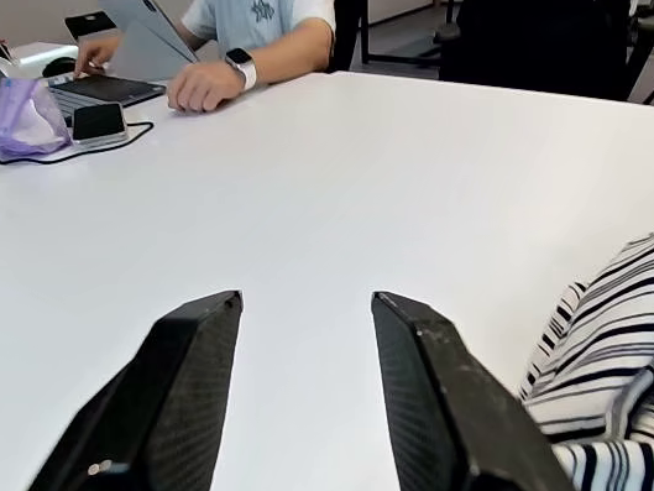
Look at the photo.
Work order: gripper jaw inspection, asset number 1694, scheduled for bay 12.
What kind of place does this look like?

An office or similar workspace

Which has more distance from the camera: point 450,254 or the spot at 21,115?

spot at 21,115

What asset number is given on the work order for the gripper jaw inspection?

1694

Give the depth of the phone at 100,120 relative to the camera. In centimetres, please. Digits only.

61.4

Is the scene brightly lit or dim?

Brightly lit

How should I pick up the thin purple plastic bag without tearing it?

Pinch a gathered part of it gently and lift slowly, without dragging it.

